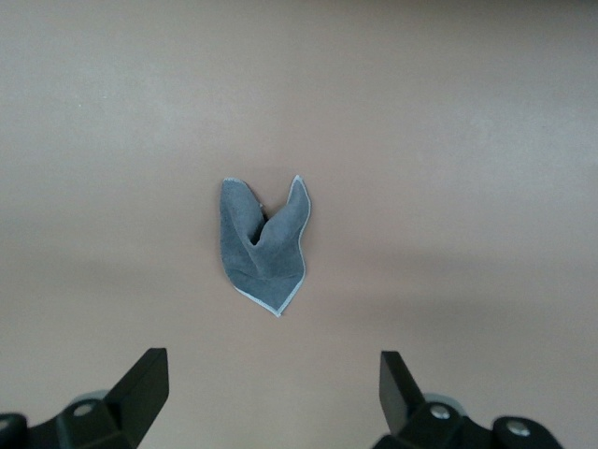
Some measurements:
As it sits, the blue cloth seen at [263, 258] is 0.091 metres tall.
